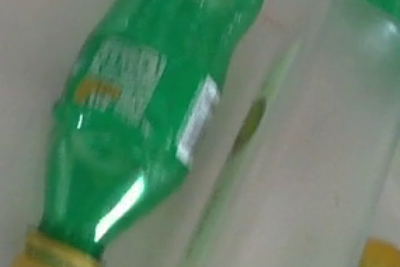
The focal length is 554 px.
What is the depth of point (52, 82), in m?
0.247
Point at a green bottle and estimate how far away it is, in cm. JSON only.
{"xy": [149, 82], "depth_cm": 19.6}
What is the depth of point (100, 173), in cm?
19.2
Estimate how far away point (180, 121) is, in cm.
19.7
